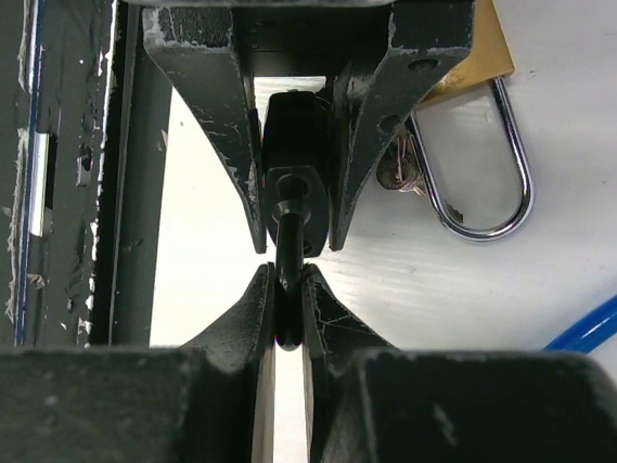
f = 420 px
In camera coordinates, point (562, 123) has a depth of 191 millimeters.
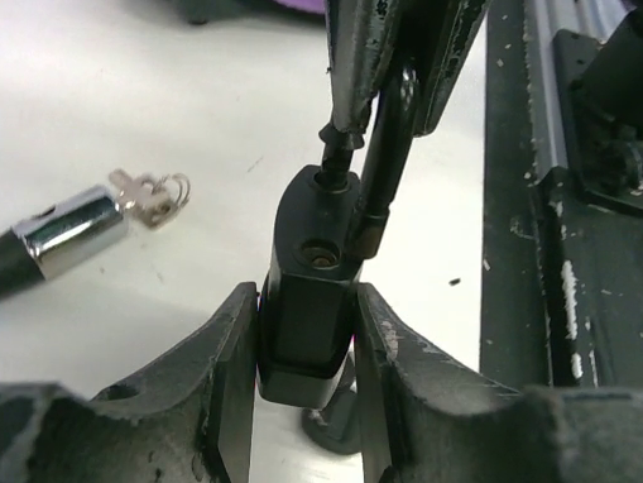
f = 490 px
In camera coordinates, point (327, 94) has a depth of 315 millimeters.
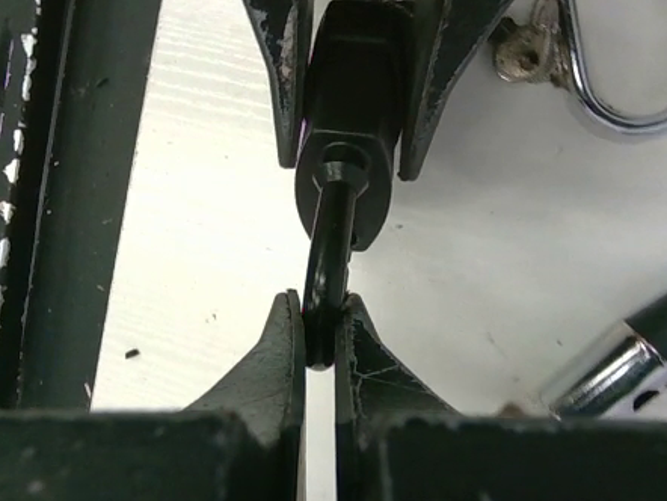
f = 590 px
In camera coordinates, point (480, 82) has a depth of 203 millimeters.
